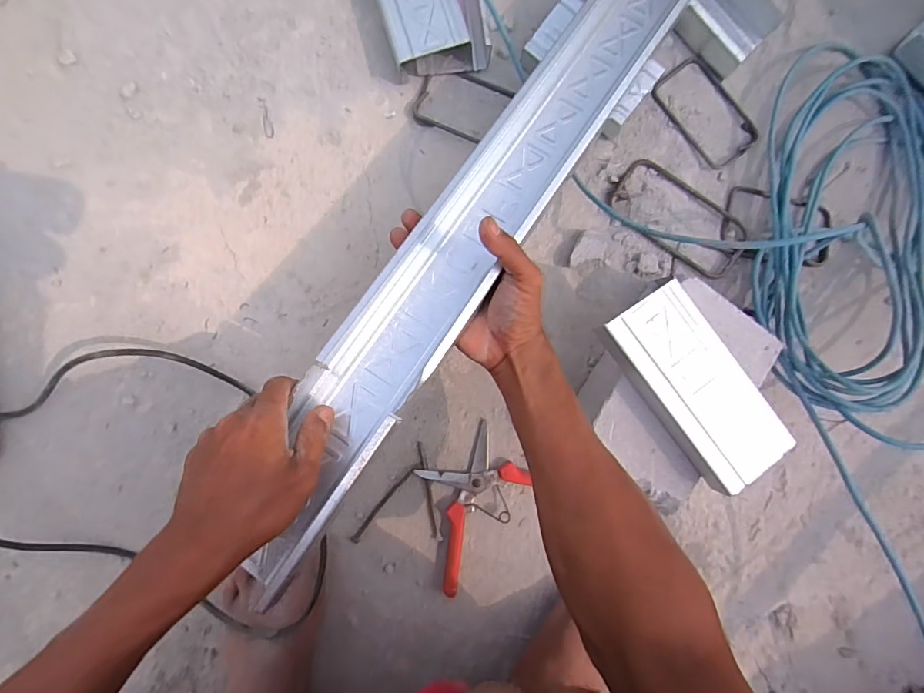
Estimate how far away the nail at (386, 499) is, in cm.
47.1
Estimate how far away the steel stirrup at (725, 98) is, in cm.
51.3
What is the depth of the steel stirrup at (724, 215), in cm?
50.5
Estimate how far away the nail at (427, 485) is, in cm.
47.4
